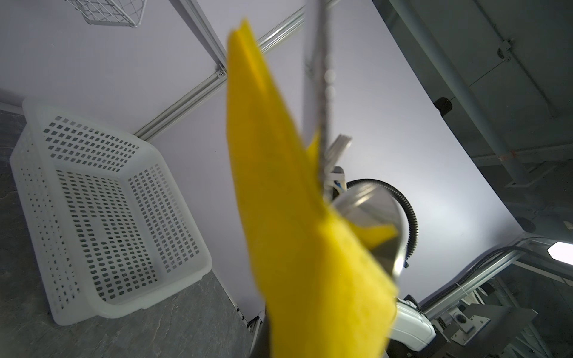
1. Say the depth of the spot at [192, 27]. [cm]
50.0 cm.
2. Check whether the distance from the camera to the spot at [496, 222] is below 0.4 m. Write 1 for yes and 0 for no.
0
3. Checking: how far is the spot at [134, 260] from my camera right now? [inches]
16.4 in.
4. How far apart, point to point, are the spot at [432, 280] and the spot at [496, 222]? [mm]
287 mm.
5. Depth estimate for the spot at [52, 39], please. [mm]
361 mm.
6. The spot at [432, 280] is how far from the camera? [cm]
69.3 cm.
